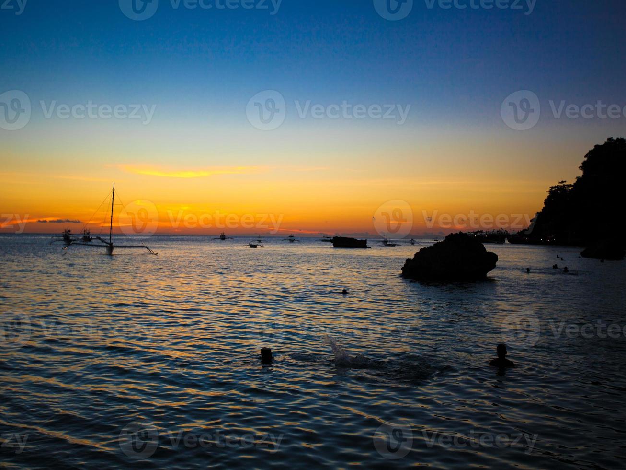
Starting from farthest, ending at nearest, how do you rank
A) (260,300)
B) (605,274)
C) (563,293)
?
(605,274)
(563,293)
(260,300)

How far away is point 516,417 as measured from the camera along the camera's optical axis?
11024mm

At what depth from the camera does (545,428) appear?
1040cm

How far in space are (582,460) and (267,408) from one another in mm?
7077

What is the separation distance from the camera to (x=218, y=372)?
14.1m

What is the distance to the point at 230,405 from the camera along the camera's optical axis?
36.9 ft

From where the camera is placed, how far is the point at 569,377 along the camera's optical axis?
47.6 feet

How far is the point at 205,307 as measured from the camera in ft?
93.4

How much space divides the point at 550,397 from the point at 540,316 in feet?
52.7

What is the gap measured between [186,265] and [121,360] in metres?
58.0

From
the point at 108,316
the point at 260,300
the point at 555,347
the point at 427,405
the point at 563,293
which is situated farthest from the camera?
the point at 563,293

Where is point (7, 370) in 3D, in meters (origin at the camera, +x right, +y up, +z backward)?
(-10.14, -4.50, -13.78)

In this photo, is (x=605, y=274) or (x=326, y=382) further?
(x=605, y=274)

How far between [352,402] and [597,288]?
40381 millimetres

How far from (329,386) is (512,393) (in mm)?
5388

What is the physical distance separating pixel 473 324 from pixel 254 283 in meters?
26.0

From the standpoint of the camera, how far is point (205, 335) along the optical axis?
1971 cm

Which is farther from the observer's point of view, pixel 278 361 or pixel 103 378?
pixel 278 361

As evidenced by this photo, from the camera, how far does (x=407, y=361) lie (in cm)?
1588

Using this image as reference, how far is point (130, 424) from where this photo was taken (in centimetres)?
994

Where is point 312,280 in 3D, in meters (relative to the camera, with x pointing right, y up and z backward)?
(-0.16, -5.32, -49.18)

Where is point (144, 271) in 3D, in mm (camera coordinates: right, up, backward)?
(-22943, -5013, -56997)

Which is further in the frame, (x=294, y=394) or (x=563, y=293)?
(x=563, y=293)
